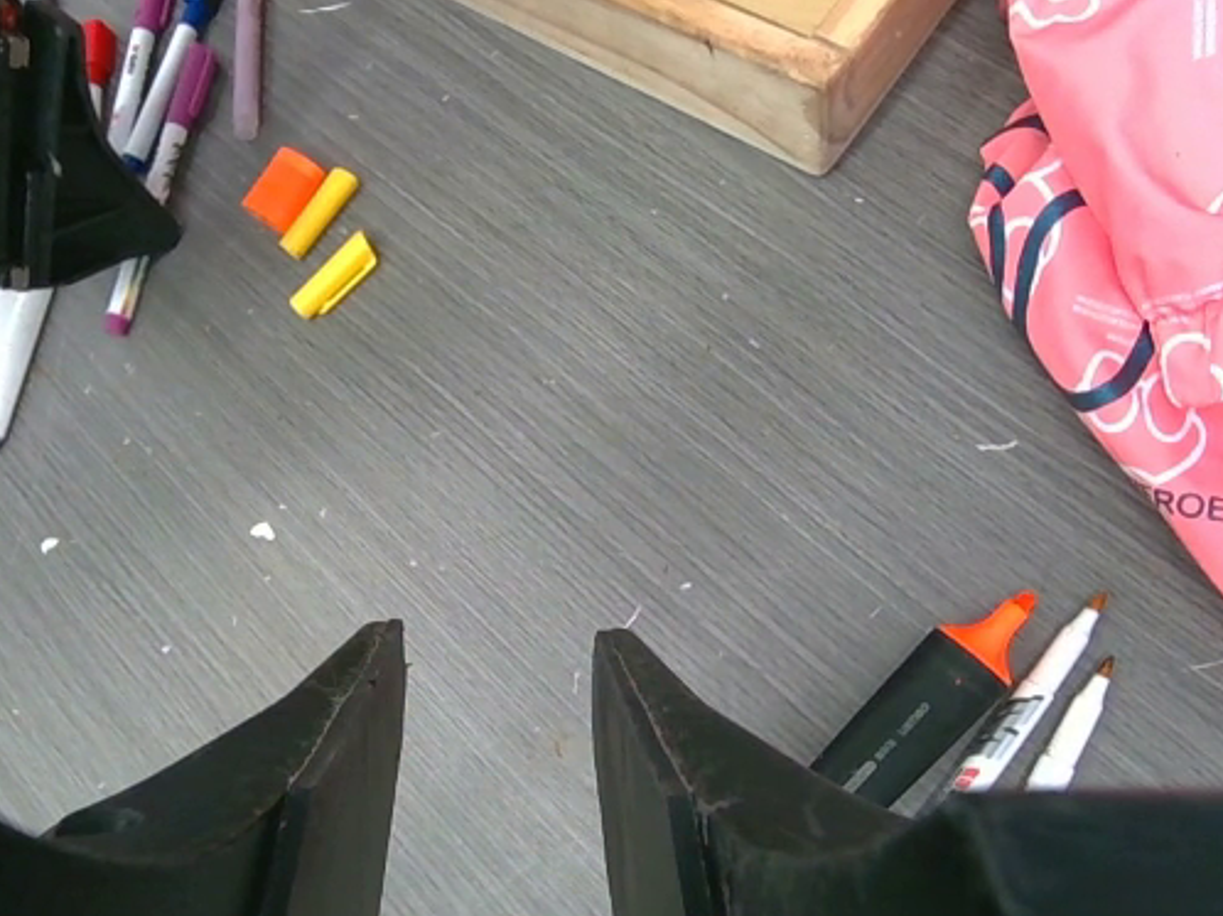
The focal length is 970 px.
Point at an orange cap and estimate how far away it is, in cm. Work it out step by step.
Location: (990, 637)
Endpoints: (974, 658), (1026, 593)
Span in the image = sqrt((1026 - 974)^2 + (658 - 593)^2) = 83 px
Actual span ≈ 2.6 cm
Distance from the camera = focal length * actual span / span in the image = 970 * 2.6 / 83 = 30.4 cm
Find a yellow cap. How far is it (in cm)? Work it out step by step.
Location: (357, 261)
Endpoints: (300, 315), (370, 246)
Span in the image = sqrt((370 - 300)^2 + (315 - 246)^2) = 98 px
Actual span ≈ 4.0 cm
Distance from the camera = focal length * actual span / span in the image = 970 * 4.0 / 98 = 39.6 cm
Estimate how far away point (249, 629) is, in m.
0.384
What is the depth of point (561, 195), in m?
0.381
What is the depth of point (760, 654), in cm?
32.6
